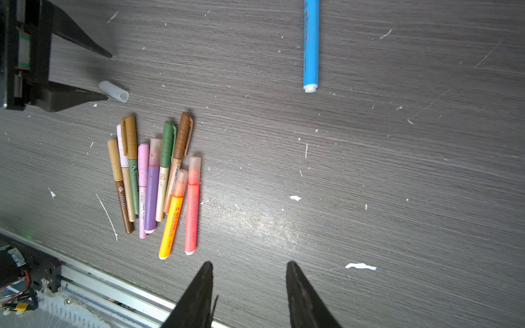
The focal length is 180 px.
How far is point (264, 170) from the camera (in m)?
0.238
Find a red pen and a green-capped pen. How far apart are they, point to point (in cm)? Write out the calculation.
Red pen: at (194, 172), depth ≈ 24.8 cm
Green-capped pen: at (170, 130), depth ≈ 25.0 cm
Difference in the image plane ≈ 6.3 cm
Depth difference = 25.0 − 24.8 = 0.2 cm
Straight-line distance = √(difference in the image plane² + depth difference²) = √(6.3² + 0.2²) = 6.3 cm
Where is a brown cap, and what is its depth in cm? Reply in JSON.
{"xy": [112, 144], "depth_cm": 27.3}
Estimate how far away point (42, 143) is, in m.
0.324
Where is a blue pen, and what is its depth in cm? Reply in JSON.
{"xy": [310, 66], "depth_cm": 19.8}
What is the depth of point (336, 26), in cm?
19.9
